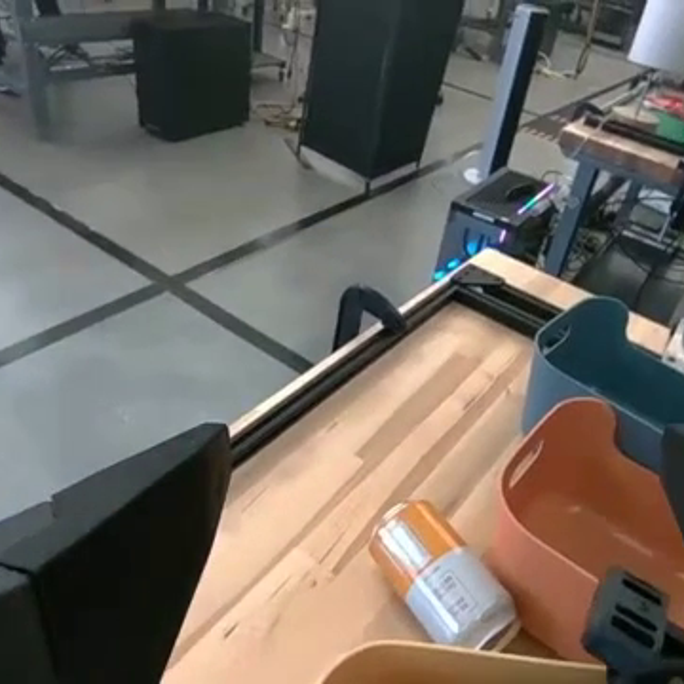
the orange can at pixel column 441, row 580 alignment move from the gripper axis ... 0.8 in to the right, 10.1 in down.
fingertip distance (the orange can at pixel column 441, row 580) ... 14.6 in.
